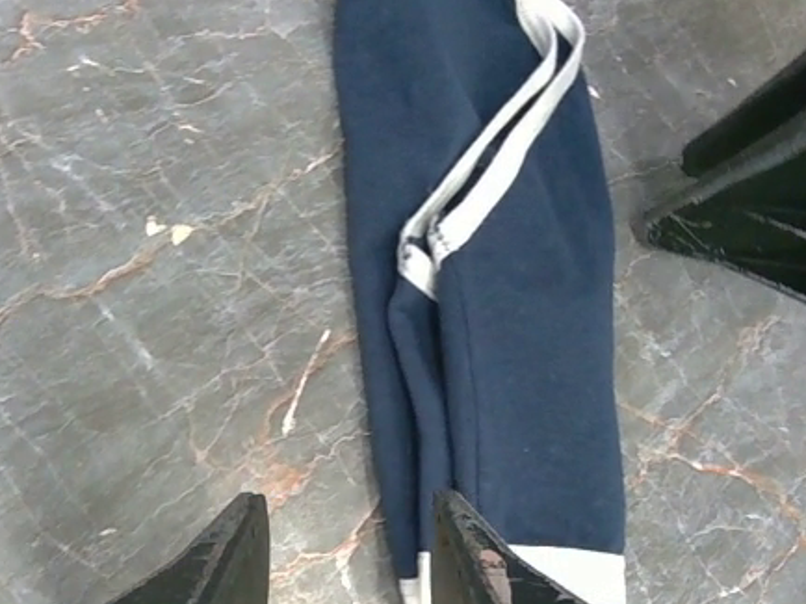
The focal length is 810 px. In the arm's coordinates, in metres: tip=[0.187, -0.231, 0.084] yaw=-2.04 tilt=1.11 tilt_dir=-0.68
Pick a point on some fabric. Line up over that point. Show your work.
Fabric: pixel (480, 214)
Going straight down, the gripper lands at: (243, 528)
Offset right in the image ≈ 0.063 m
Offset up in the image ≈ 0.092 m
Image right, in the arm's axes = (cos(yaw), sin(yaw)) = (cos(-2.04), sin(-2.04)) = (-0.452, -0.892)
Image up, in the arm's axes = (-sin(yaw), cos(yaw)) = (0.892, -0.452)
Move = offset right × image right + offset up × image up = 0.063 × (-0.452, -0.892) + 0.092 × (0.892, -0.452) = (0.054, -0.098) m
New position = tip + move = (0.187, -0.231) + (0.054, -0.098) = (0.241, -0.329) m
Distance to move = √(0.054² + (-0.098)²) = 0.112 m
Lined up already (within 0.02 m)? 0.112 ≥ 0.02, so no
